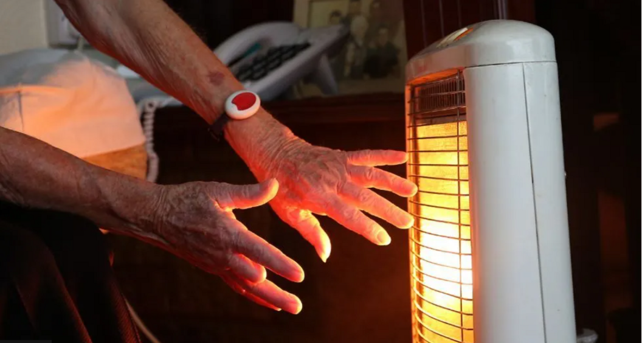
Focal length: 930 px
Which lies at a shorter distance from the camera: the corded telephone @ column 275, row 58 or the point at column 454, row 238? Reply in plain English.
Answer: It's the point at column 454, row 238.
distance camera the point at column 435, row 181
Reply in plain English.
Answer: The depth is 620 millimetres.
Work out how far the point at column 548, row 160 is from the camera's viewpoint. Reply in plain English.
Answer: It's roughly 566 millimetres from the lens.
